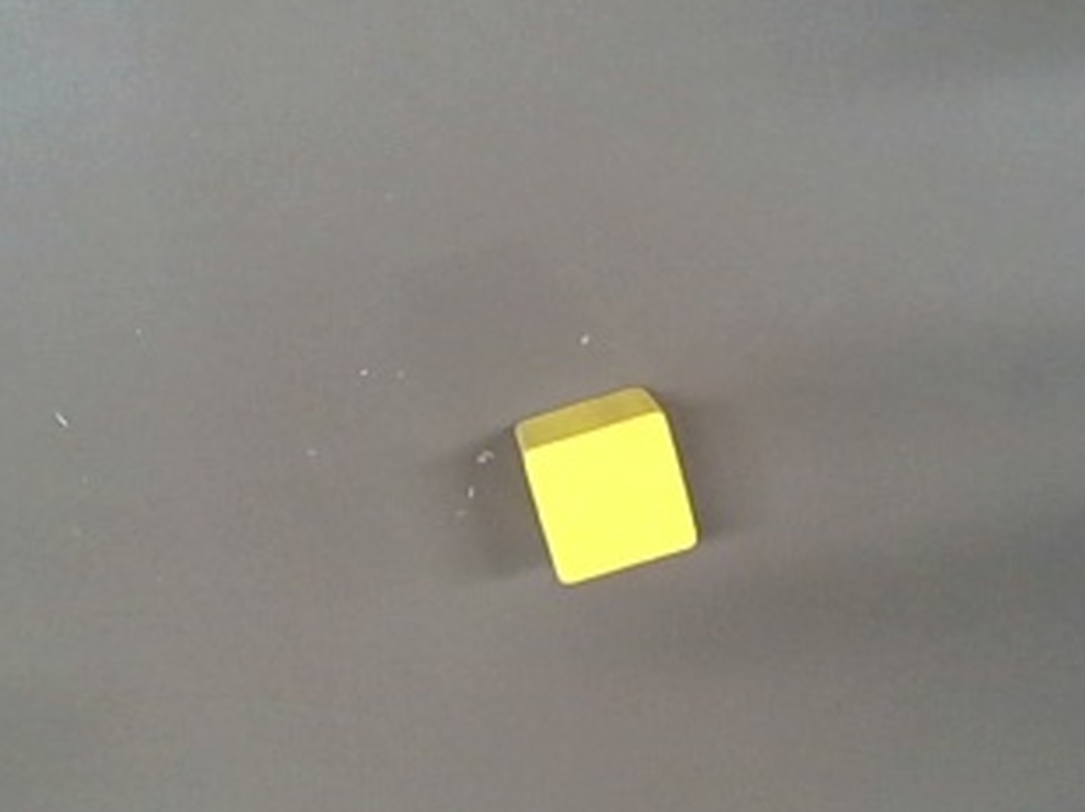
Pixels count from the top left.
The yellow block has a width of 5.1 cm.
